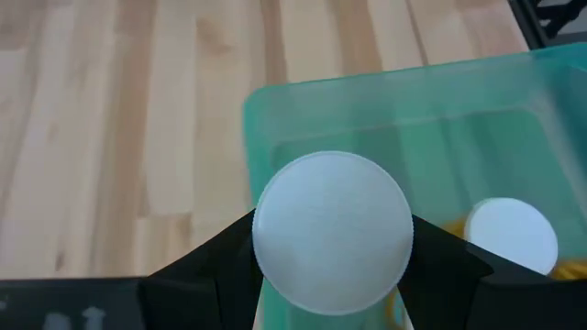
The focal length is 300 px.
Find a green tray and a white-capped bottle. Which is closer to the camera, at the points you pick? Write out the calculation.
Green tray: at (385, 110), depth ~ 25.9 cm
White-capped bottle: at (332, 230), depth ~ 8.2 cm
Depths: 8.2 < 25.9
Closer: white-capped bottle
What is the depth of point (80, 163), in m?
0.257
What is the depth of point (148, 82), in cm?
28.6
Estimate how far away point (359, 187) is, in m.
0.083
